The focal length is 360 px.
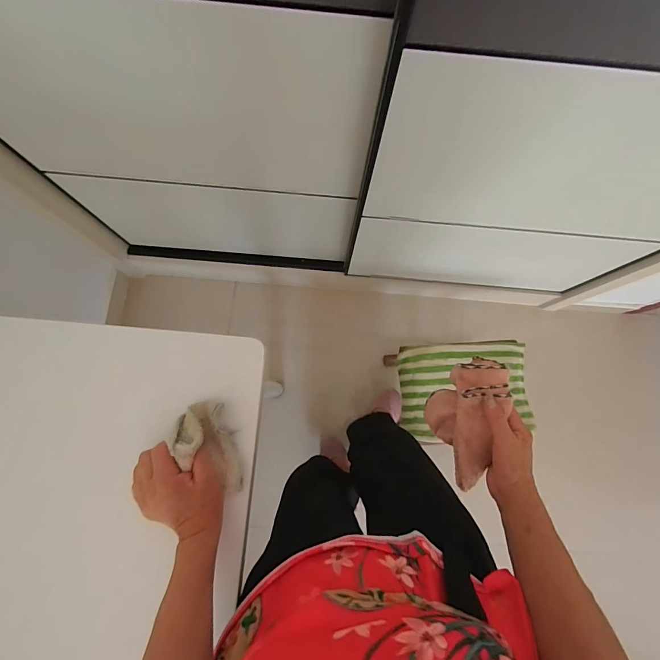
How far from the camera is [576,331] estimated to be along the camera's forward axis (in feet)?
4.862

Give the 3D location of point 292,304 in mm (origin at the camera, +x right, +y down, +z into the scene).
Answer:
(-135, -94, 1300)

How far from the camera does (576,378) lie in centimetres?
151.6

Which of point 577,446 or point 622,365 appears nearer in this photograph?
point 622,365

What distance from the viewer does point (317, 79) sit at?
32.86 inches

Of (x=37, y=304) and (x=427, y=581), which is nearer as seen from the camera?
(x=427, y=581)

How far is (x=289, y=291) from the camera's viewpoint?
4.240 feet

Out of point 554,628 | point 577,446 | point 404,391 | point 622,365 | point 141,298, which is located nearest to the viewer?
point 554,628

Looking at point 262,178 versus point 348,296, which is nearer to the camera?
point 262,178

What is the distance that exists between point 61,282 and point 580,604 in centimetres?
127.0

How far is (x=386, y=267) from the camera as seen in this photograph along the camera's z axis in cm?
114.9

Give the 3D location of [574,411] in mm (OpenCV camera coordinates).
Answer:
(1056, 350, 1548)

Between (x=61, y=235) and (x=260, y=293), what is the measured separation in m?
0.584

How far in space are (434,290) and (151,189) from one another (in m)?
0.953

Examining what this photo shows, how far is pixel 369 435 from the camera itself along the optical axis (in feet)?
3.172

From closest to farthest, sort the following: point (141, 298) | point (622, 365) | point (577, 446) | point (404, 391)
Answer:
point (404, 391)
point (141, 298)
point (622, 365)
point (577, 446)

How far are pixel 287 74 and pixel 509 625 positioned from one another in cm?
103.0

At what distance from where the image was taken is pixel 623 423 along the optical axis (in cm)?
140.6

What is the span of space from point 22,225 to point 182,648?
0.966 m

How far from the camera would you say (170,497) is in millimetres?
384

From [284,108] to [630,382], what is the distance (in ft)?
5.015

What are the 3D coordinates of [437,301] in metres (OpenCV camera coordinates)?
(0.381, -0.102, 1.274)

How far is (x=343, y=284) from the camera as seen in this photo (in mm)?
1263
